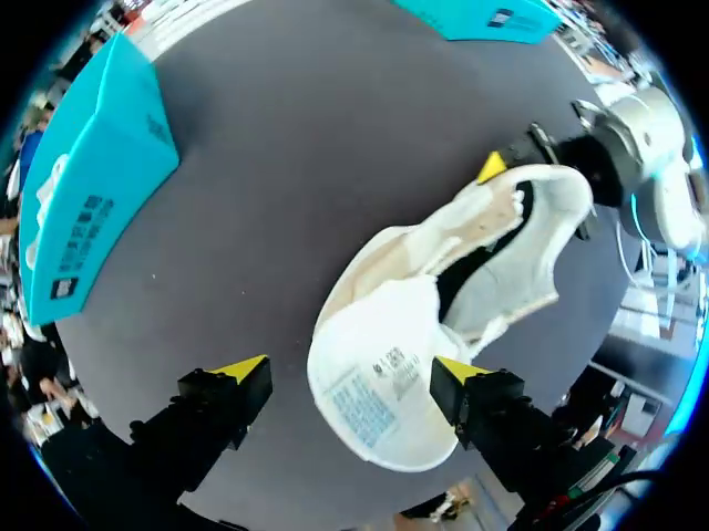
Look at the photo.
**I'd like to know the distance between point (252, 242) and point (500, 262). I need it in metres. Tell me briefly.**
0.237 m

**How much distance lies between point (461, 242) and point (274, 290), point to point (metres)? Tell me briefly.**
Roughly 0.168 m in a straight line.

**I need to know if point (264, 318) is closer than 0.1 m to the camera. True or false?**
false

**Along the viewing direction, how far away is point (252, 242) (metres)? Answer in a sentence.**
The depth is 0.211 m.

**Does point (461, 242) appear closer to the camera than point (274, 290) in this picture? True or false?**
true

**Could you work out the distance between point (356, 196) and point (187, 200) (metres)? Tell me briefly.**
0.184 m or so.

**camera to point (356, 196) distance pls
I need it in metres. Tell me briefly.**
About 0.214 m from the camera.

